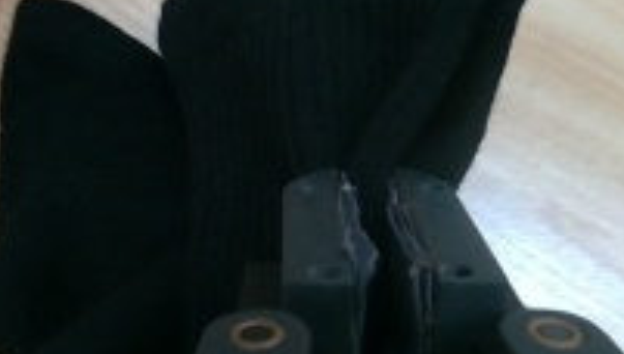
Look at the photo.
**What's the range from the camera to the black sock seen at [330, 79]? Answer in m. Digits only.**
0.113

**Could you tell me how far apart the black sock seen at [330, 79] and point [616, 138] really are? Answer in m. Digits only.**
0.114

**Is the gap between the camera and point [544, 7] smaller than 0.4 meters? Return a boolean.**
true

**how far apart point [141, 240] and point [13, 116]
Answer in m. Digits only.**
0.050

